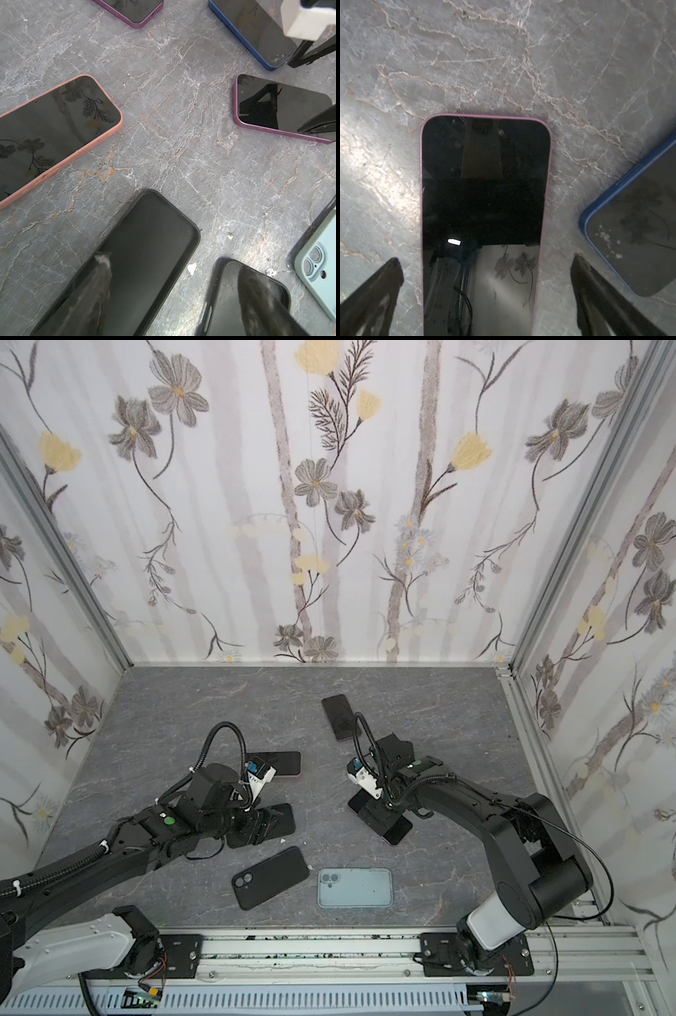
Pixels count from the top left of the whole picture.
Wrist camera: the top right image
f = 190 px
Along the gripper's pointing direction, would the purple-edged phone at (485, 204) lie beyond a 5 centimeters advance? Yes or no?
no
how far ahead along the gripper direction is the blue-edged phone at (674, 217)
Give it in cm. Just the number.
2.6
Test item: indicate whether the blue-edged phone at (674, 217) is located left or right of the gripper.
right
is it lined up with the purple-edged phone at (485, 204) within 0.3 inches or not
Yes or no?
no
